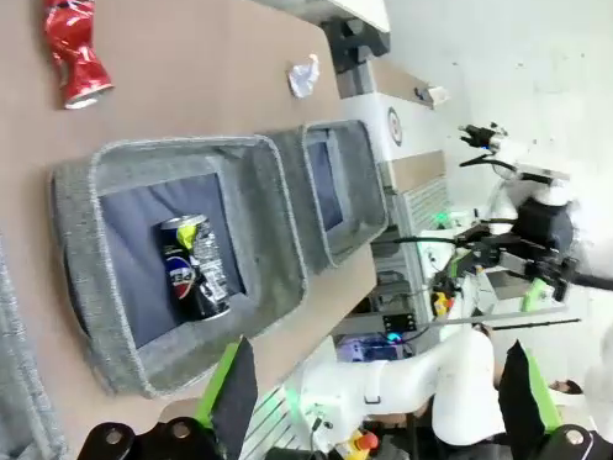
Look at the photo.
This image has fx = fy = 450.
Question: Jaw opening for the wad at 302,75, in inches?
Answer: 2.2 in.

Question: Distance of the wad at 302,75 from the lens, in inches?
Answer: 29.8 in.

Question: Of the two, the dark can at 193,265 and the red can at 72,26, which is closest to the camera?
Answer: The red can.

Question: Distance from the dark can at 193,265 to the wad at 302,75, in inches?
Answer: 17.8 in.

